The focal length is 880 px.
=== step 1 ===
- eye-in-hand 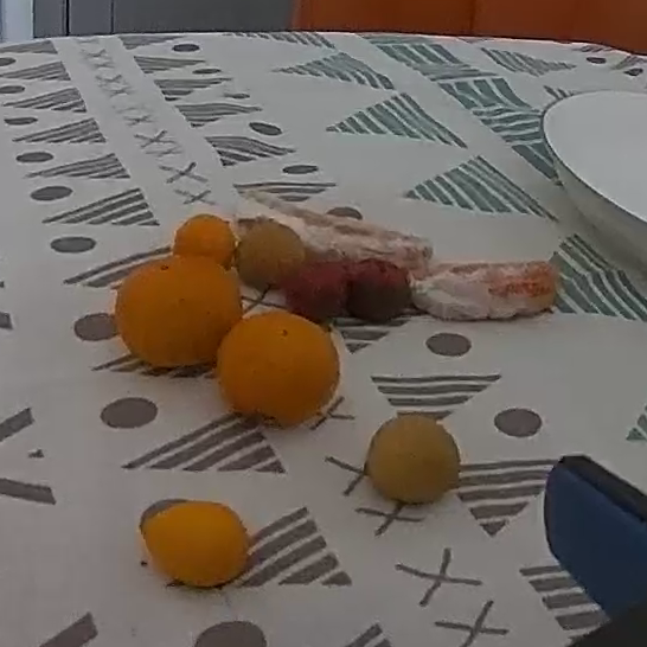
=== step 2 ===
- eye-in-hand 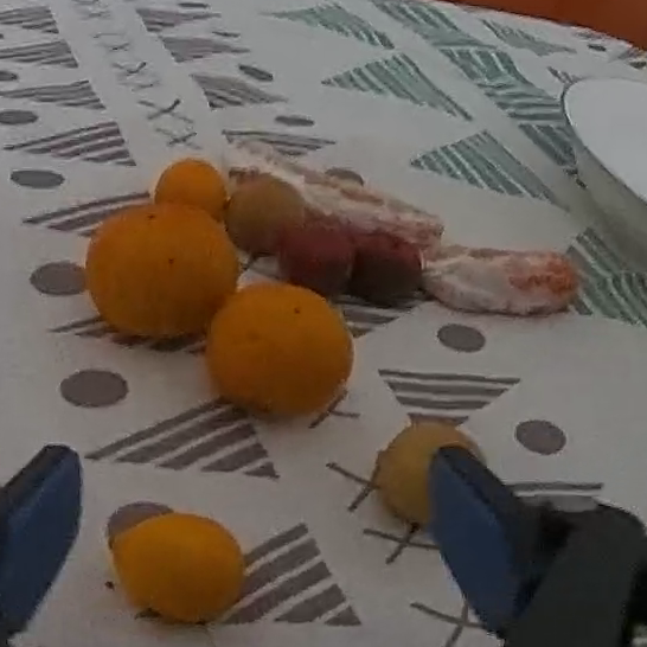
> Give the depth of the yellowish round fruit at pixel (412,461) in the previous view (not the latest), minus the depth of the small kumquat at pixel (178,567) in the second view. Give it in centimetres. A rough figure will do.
8 centimeters
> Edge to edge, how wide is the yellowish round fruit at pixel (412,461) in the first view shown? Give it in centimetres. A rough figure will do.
3 centimeters
